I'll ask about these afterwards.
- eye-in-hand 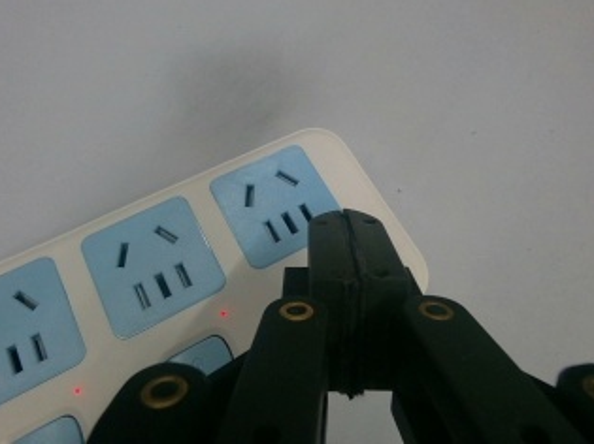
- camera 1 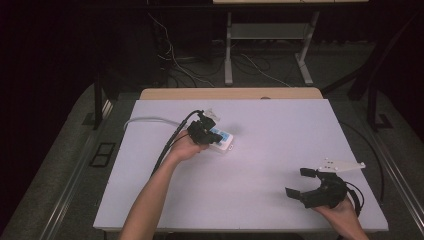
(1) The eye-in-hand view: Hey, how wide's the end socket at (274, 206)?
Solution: 34 mm.
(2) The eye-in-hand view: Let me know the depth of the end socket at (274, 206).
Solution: 130 mm.
